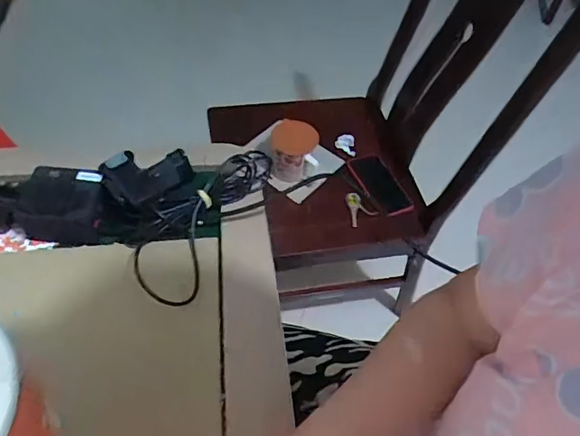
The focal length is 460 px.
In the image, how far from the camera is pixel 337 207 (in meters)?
0.939

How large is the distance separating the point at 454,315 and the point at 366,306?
96.7 centimetres

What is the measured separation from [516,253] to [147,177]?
0.383 metres

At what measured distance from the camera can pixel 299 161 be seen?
0.930 metres

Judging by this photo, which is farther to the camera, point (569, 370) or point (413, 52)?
point (413, 52)

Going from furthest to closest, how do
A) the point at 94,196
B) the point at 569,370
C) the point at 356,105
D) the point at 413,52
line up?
the point at 356,105 > the point at 413,52 > the point at 94,196 > the point at 569,370

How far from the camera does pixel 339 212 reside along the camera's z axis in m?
0.937

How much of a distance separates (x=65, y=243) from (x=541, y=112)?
0.707 metres

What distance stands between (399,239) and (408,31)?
0.526 metres

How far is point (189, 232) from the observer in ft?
1.657

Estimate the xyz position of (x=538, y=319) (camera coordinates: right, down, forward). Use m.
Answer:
(0.142, 0.058, 0.266)

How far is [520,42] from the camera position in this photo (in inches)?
30.67

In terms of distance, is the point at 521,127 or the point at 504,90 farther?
the point at 504,90

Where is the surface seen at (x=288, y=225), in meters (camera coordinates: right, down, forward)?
(-0.002, 0.015, 0.865)

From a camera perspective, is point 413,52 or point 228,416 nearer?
point 228,416

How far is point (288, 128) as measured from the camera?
1.000 m

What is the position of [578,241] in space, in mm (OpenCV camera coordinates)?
(153, 13, 246)

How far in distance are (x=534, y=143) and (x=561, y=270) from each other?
2.018 feet

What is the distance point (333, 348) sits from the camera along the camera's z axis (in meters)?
0.611

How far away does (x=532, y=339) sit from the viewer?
0.901 feet

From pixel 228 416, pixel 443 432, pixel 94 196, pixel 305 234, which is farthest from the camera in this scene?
pixel 305 234

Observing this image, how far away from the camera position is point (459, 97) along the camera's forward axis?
871 millimetres

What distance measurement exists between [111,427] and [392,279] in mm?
839
